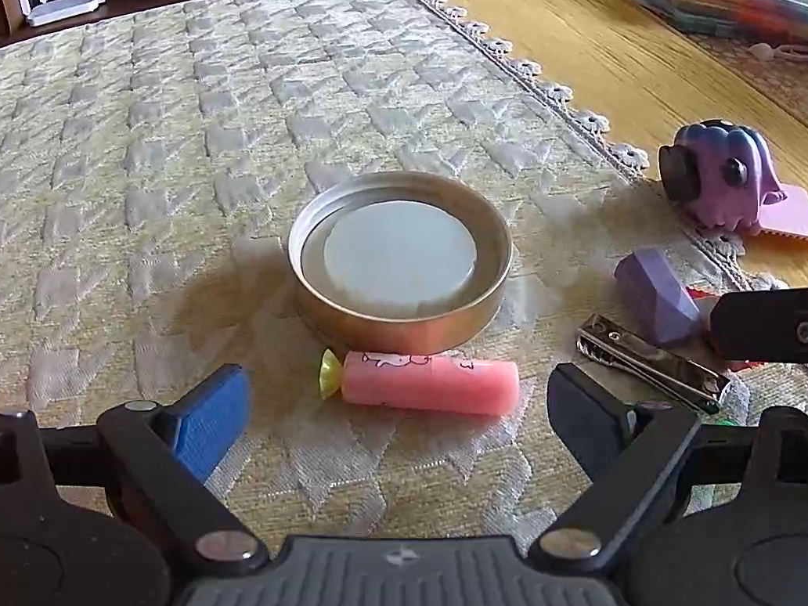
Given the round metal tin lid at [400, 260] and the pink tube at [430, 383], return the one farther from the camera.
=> round metal tin lid
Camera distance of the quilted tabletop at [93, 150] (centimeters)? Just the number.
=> 28.3
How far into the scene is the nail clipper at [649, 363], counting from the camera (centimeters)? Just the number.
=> 17.9
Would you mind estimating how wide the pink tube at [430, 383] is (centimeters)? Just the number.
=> 1.7
